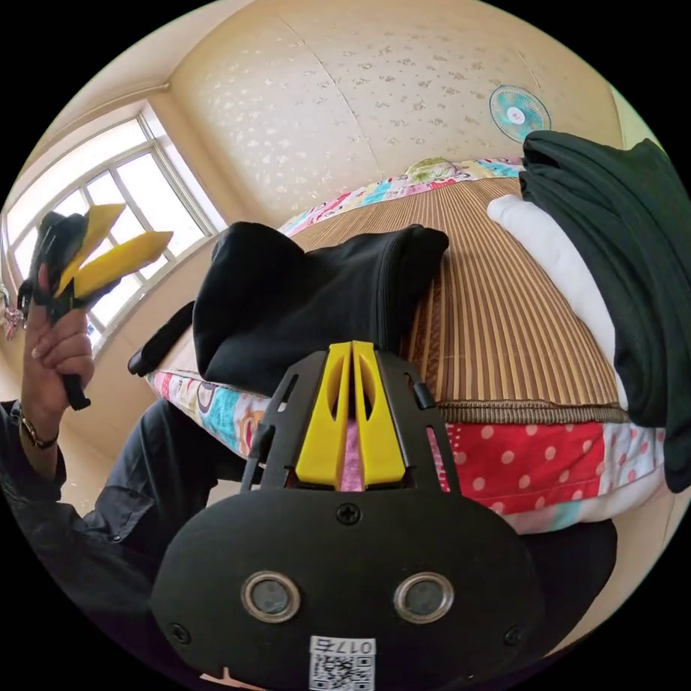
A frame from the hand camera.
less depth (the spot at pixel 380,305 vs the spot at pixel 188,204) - the spot at pixel 380,305
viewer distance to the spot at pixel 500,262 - 194mm
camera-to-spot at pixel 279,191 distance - 1503mm
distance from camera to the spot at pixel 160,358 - 590mm
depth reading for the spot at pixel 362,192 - 1102mm
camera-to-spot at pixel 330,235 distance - 606mm
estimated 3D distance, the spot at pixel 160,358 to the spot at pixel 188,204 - 1789mm
